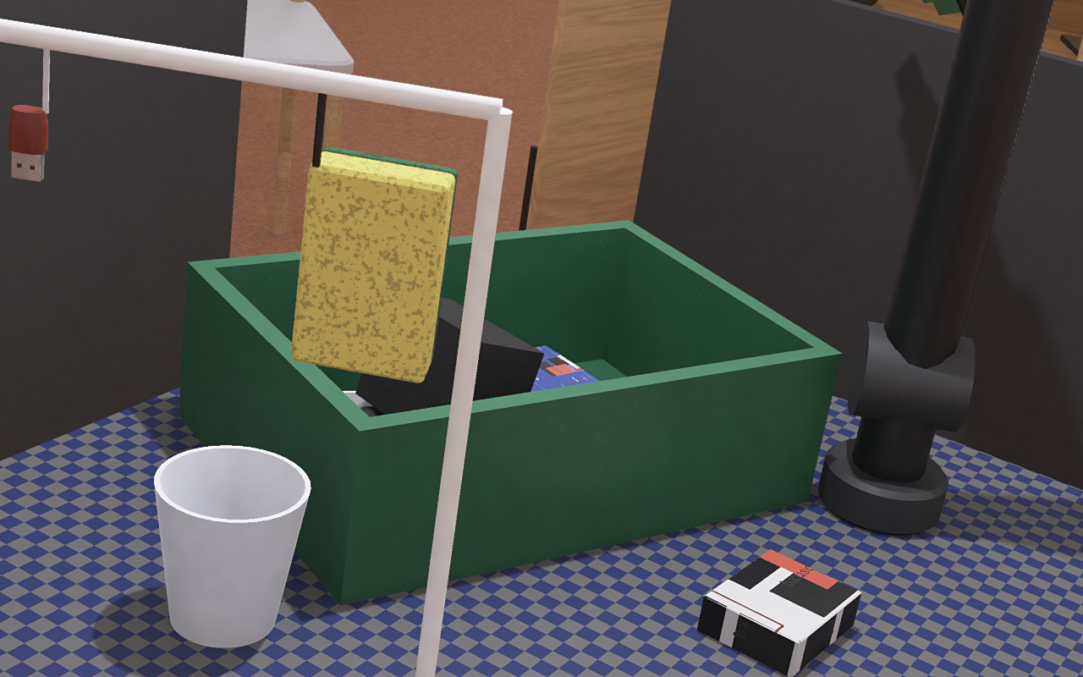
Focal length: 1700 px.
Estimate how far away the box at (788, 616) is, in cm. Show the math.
True size ≈ 7.8 cm
Endpoints: (722, 583), (835, 640)
Size in the image = √((835 − 722)² + (640 − 583)²) = 127 px
Distance from the camera = focal length × true size / size in the image = 1700 × 7.8 / 127 = 104.4 cm
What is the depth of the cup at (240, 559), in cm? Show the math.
True size ≈ 11.6 cm
Endpoints: (228, 446), (250, 643)
Size in the image = √((250 − 228)² + (643 − 446)²) = 198 px
Distance from the camera = focal length × true size / size in the image = 1700 × 11.6 / 198 = 99.6 cm
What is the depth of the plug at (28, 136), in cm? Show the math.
True size ≈ 3.1 cm
Endpoints: (28, 106), (28, 179)
Size in the image = 179 − 106 = 73 px
Distance from the camera = focal length × true size / size in the image = 1700 × 3.1 / 73 = 72.2 cm
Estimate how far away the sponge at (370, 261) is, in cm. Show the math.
True size ≈ 9.1 cm
Endpoints: (356, 372), (385, 156)
Size in the image = √((385 − 356)² + (372 − 156)²) = 218 px
Distance from the camera = focal length × true size / size in the image = 1700 × 9.1 / 218 = 71.0 cm
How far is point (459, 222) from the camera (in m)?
3.519
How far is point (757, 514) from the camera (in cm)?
121.2
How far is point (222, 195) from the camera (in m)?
1.733
